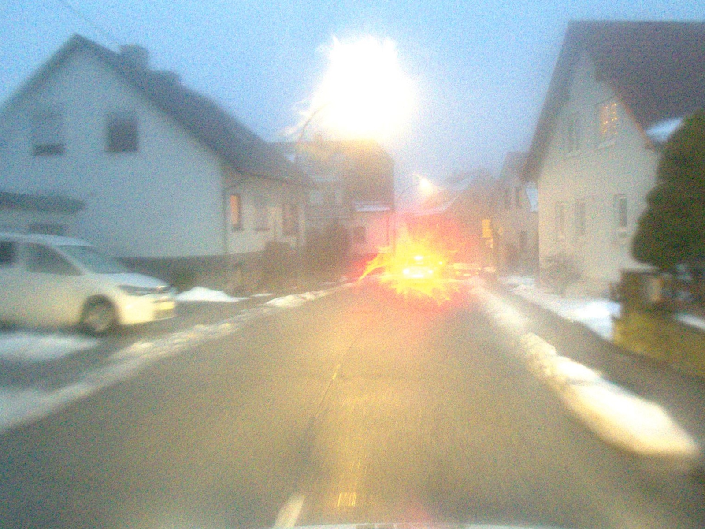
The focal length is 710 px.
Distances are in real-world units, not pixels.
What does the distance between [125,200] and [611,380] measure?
2045 centimetres

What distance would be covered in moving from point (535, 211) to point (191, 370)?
21.8 m

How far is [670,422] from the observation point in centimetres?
589

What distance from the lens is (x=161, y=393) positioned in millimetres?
8074

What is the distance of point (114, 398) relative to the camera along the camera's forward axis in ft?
25.6

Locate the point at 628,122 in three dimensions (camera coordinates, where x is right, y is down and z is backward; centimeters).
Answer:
(802, -392, -2042)

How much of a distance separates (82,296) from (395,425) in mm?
8233

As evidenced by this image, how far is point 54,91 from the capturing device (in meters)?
25.6

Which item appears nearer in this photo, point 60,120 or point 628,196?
point 628,196

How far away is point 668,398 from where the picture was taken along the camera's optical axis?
7316 millimetres

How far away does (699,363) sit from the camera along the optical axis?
8411 mm

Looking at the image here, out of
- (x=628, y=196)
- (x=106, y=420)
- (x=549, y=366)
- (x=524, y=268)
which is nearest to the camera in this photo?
(x=106, y=420)

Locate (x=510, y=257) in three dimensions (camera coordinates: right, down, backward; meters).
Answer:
(11.23, -0.50, -50.09)

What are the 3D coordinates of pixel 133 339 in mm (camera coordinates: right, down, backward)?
(-3908, 1277, -12873)

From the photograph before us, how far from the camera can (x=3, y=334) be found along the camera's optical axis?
1317 cm

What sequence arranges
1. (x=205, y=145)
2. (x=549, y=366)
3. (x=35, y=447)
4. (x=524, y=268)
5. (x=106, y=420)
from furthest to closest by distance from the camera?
1. (x=524, y=268)
2. (x=205, y=145)
3. (x=549, y=366)
4. (x=106, y=420)
5. (x=35, y=447)

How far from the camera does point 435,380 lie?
352 inches

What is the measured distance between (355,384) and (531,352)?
3.28 m

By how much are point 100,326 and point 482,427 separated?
28.1 feet

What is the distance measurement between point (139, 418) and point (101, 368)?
9.75 feet

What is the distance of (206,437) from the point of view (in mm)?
6267

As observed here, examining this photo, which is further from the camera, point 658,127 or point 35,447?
point 658,127

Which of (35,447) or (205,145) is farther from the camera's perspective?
(205,145)
